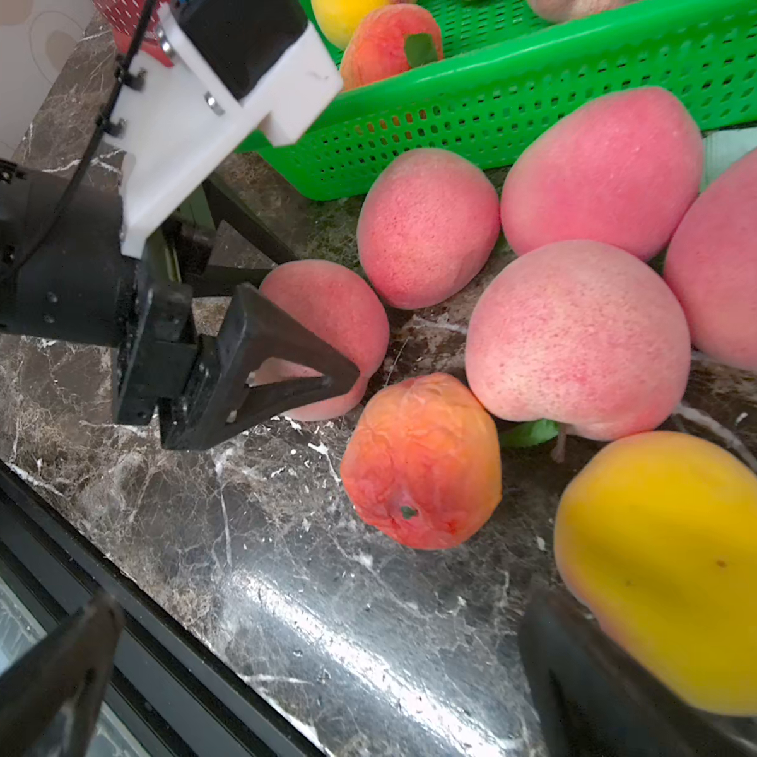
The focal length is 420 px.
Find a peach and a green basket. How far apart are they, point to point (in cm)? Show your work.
Peach: pixel (423, 455), depth ≈ 16.7 cm
Green basket: pixel (747, 58), depth ≈ 17.9 cm
Difference across the image ≈ 20.9 cm
Depth difference = 17.9 − 16.7 = 1.2 cm
Total distance = √(difference across the image² + depth difference²) = √(20.9² + 1.2²) = 20.9 cm
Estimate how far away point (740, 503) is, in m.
0.125
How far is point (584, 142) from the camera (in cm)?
17.3
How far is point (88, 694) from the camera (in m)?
0.085
